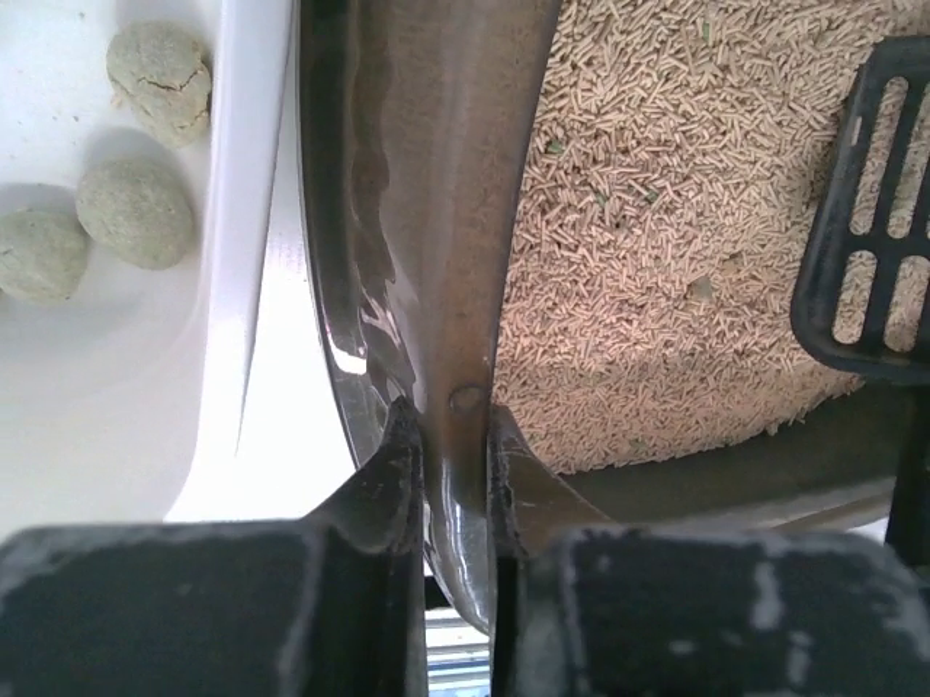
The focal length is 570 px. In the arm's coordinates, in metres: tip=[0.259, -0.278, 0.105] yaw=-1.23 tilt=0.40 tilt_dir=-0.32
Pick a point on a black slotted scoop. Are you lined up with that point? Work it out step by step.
Black slotted scoop: at (866, 356)
Spot straight below the gripper: (412, 299)
Offset right in the image ≈ 0.132 m
Offset up in the image ≈ -0.002 m
Image right, in the arm's axes = (cos(yaw), sin(yaw)) = (cos(-1.23), sin(-1.23)) = (0.334, -0.942)
Image up, in the arm's axes = (-sin(yaw), cos(yaw)) = (0.942, 0.334)
Move = offset right × image right + offset up × image up = 0.132 × (0.334, -0.942) + (-0.002) × (0.942, 0.334) = (0.042, -0.125) m
Goal = tip + move = (0.259, -0.278) + (0.042, -0.125) = (0.301, -0.403) m
Length of the move = √(0.042² + (-0.125)²) = 0.132 m
Lined up (within 0.02 m)? 0.132 ≥ 0.02, so no
